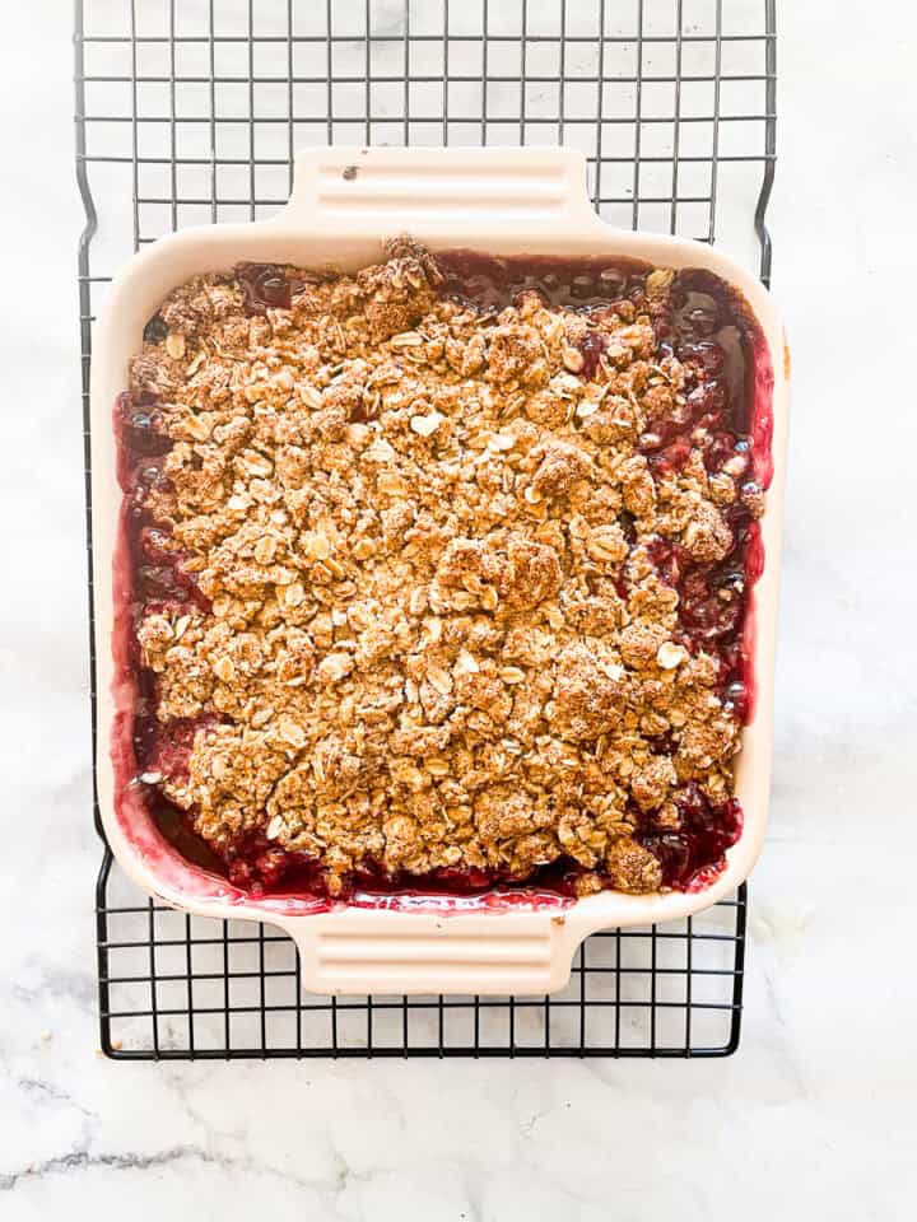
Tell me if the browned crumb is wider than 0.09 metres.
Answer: Yes.
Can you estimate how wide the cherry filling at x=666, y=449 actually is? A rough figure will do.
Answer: ~0.26 metres.
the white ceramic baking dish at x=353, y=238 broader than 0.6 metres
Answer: No.
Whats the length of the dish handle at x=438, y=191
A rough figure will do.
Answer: ~0.10 metres.
